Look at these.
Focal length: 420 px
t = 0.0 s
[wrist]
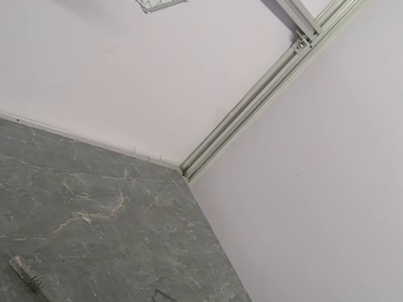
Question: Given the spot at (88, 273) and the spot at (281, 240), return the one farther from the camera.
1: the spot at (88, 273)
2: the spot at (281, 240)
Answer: 2

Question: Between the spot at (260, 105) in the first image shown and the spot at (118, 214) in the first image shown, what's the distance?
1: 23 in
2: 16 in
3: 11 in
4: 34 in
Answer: 2

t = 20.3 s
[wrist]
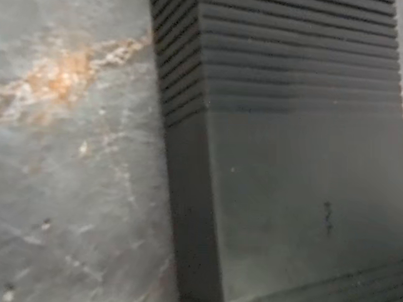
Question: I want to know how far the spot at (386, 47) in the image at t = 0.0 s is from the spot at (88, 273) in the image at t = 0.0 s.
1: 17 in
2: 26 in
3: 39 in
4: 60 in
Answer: 2

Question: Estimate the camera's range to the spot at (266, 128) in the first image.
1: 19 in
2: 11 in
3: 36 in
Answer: 3

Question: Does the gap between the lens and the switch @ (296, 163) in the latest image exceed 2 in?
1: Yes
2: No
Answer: 1

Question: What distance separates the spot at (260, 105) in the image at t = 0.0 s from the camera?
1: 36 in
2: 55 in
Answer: 1

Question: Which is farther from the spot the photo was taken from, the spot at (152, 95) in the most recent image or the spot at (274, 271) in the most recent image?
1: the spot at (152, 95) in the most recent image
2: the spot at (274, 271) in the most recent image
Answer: 1

